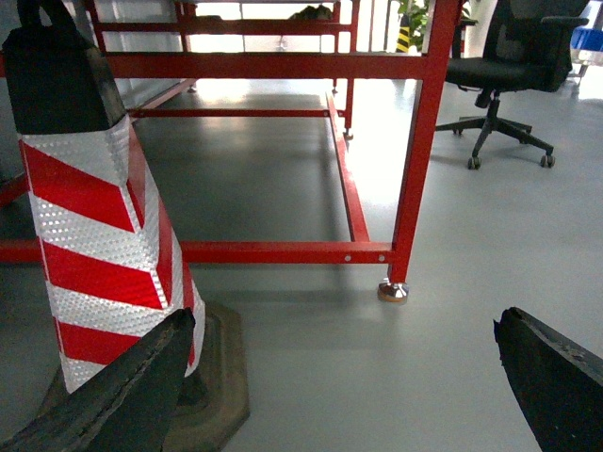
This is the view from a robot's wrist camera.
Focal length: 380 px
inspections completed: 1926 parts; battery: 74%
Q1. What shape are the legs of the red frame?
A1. They are straight, upright bars.

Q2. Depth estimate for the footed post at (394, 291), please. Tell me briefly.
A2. Around 37.3 inches.

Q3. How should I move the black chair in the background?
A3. Roll it on its casters.

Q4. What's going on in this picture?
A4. Two dark gripper fingers reach into a room with a grey floor, where a striped warning post stands beside a red metal frame and a black chair sits farther back.

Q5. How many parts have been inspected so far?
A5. 1926 parts

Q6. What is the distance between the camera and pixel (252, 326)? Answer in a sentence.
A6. The camera is 34.6 inches from pixel (252, 326).

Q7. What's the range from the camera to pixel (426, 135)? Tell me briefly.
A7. Maybe 28.8 inches.

